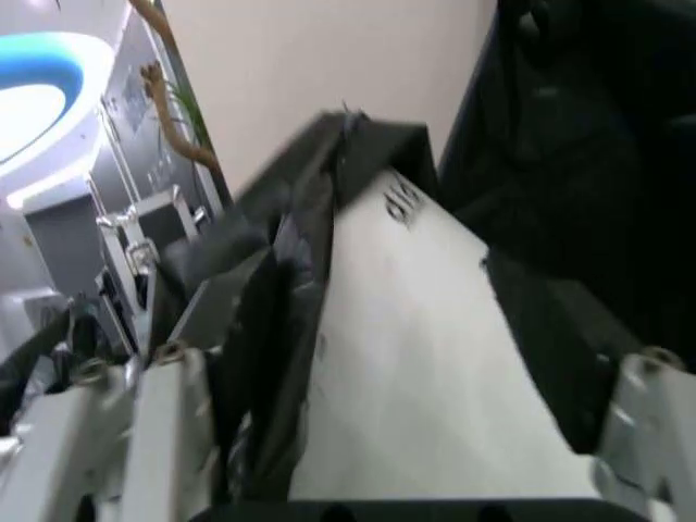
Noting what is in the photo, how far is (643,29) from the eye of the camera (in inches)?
9.56

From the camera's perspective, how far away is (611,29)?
0.861ft

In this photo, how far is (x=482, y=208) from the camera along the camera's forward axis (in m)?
0.360

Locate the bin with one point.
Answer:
(435,349)

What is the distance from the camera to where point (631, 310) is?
29.4cm

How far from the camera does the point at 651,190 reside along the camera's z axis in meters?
0.273

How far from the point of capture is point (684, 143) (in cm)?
24.2

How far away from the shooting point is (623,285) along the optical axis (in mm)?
296

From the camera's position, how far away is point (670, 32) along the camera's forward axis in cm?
22.9
